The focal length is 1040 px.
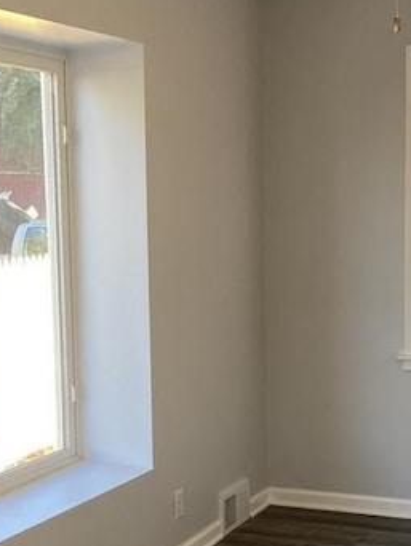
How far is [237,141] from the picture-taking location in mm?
4889

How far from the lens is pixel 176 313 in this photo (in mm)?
4348

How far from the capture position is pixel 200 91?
4544mm

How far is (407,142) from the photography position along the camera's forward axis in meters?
4.83

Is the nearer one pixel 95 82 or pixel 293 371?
pixel 95 82

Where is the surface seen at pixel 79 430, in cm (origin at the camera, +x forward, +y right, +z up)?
(426, -51, -64)

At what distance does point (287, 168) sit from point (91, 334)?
1.44 metres

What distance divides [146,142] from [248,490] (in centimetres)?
183

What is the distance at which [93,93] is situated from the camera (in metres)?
4.17

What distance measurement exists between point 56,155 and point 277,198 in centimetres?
135

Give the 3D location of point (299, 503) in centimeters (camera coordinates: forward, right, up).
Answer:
(514, 47, -117)

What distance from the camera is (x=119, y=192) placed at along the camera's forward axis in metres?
4.15

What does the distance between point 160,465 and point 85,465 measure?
11.9 inches

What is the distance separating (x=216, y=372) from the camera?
4707mm

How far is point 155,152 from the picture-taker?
4182 millimetres

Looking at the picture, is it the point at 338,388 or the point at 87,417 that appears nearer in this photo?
the point at 87,417

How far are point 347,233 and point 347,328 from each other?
456 mm

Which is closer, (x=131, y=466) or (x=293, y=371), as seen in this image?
(x=131, y=466)

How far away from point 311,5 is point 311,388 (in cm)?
183

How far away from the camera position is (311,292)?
5.09 m

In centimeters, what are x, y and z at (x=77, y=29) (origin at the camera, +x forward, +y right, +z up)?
(377, -43, 84)
